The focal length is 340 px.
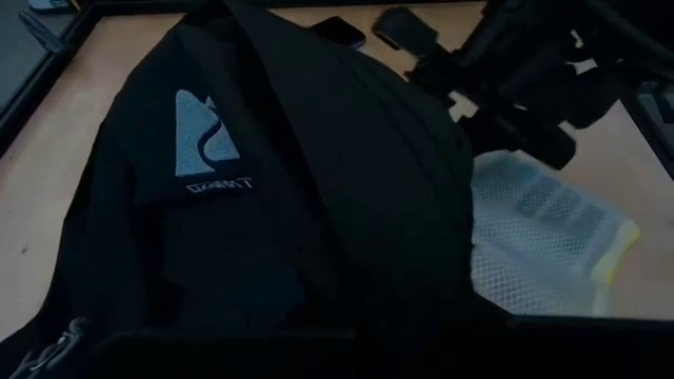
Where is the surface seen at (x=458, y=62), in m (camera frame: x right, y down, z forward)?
(0.083, -0.091, 0.236)

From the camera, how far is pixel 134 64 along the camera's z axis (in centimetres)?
48.3

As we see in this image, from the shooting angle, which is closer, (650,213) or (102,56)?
(650,213)

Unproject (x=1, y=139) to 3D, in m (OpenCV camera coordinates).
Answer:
(-0.394, -0.062, 0.394)

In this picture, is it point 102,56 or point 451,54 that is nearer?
point 451,54

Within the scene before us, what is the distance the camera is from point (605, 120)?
0.394 metres

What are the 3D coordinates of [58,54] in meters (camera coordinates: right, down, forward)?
(-0.398, -0.196, 0.478)

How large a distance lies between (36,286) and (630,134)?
0.627 metres

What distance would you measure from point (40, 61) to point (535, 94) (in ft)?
1.990

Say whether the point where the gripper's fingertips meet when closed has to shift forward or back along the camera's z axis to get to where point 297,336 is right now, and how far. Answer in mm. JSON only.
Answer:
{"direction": "back", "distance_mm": 75}

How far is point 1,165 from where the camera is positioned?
1.265ft

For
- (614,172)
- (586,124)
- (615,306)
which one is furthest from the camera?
(614,172)

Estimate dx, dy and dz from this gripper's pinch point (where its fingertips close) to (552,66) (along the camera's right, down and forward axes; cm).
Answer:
(11.7, -9.4, 9.2)

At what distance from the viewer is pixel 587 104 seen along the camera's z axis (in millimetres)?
209

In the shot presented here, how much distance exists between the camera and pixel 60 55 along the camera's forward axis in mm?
480

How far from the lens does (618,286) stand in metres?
0.289

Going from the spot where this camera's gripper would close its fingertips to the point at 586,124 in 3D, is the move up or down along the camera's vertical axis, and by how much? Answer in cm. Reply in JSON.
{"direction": "up", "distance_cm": 6.3}

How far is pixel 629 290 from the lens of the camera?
28.7 cm

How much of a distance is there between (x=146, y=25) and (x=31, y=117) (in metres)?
0.220

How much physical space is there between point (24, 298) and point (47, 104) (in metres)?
0.273

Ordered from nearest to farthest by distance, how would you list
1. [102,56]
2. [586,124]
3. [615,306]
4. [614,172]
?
[586,124]
[615,306]
[614,172]
[102,56]

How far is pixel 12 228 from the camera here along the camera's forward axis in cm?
34.0

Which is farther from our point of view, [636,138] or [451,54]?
[636,138]

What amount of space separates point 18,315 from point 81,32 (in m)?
0.436

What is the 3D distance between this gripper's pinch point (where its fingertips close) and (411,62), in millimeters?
409

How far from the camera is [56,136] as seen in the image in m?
0.409

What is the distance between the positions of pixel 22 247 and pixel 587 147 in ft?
1.943
